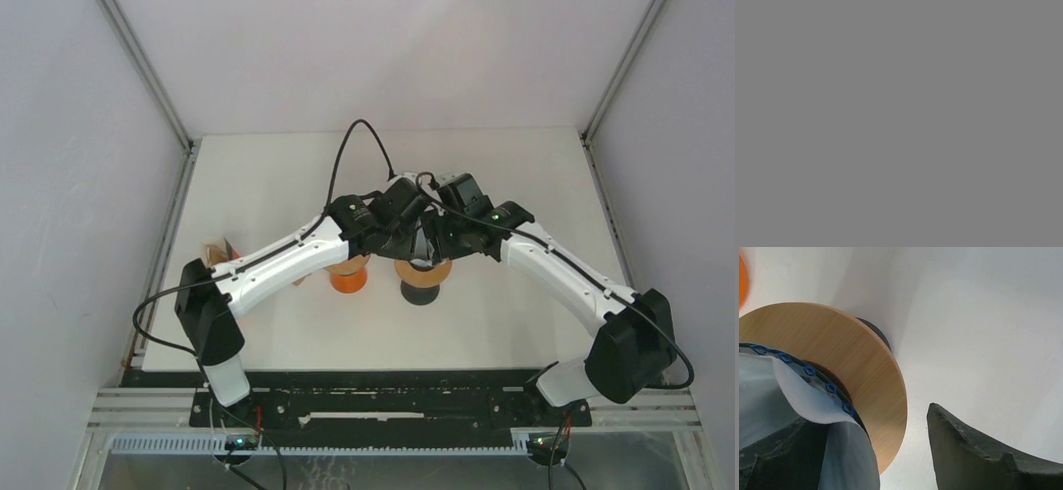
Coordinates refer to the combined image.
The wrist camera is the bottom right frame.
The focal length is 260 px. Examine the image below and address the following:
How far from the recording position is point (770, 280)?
0.27 metres

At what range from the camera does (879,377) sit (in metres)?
0.14

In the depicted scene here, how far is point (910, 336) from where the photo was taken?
0.914 feet

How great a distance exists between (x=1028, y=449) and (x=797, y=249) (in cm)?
33.4

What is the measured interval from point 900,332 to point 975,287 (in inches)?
3.42

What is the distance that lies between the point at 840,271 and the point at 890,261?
52 mm

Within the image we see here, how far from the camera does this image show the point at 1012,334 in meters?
0.28

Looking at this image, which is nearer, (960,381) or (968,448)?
(968,448)

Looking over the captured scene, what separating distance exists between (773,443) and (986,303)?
0.798 ft

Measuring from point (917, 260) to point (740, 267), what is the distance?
0.577ft

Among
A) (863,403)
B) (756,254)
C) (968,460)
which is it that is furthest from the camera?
(756,254)

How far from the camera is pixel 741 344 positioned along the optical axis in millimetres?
112

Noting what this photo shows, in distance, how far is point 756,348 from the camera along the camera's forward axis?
11.5 centimetres

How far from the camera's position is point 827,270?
263 millimetres

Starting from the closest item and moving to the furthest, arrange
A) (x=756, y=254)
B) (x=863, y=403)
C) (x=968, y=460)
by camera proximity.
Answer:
(x=968, y=460)
(x=863, y=403)
(x=756, y=254)

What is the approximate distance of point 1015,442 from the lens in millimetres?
306

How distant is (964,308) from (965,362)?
57 mm

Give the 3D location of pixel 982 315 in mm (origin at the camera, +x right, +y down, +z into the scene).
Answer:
(82, -53, 273)

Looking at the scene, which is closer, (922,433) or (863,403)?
(863,403)

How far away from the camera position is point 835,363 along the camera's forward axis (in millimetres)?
141

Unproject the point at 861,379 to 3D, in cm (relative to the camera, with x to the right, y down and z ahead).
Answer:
(-2.2, 0.6, 14.1)

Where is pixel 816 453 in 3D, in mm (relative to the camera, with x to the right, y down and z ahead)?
(-38, 38, 114)

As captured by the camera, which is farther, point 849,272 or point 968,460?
point 849,272
